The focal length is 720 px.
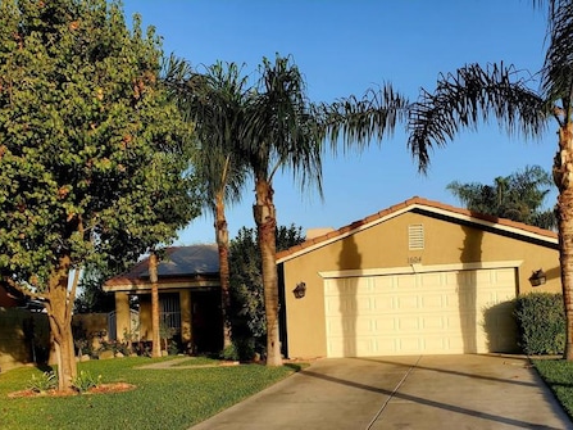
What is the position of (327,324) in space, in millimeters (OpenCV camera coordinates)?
(1088, 2883, 19047)

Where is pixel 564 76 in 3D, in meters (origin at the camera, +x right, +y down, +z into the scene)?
(5.21, -2.60, 13.26)

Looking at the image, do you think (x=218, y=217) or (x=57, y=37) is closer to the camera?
(x=57, y=37)

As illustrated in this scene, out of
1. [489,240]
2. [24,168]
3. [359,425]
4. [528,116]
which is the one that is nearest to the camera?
[359,425]

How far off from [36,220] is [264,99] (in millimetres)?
5794

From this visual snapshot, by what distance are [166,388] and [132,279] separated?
11.9m

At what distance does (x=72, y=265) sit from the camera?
14963 mm

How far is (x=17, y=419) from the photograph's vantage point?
435 inches

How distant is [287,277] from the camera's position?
19482 mm

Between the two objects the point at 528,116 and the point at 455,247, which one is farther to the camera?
the point at 455,247

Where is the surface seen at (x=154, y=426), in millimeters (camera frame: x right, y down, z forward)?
(-1767, 2839, 9794)

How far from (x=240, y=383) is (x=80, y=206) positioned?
4494 millimetres

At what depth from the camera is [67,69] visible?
43.3 feet

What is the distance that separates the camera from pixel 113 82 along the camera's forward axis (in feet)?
44.8

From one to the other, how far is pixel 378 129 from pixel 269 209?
124 inches

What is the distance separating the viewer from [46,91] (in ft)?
41.4

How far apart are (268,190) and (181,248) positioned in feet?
51.3

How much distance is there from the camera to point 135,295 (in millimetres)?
27487

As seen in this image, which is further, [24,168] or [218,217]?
[218,217]

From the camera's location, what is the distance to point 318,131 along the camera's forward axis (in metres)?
16.5

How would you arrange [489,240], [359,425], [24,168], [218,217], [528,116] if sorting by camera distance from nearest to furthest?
[359,425] < [24,168] < [528,116] < [489,240] < [218,217]

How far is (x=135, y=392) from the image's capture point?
13.5 m

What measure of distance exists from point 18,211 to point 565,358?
11074 mm
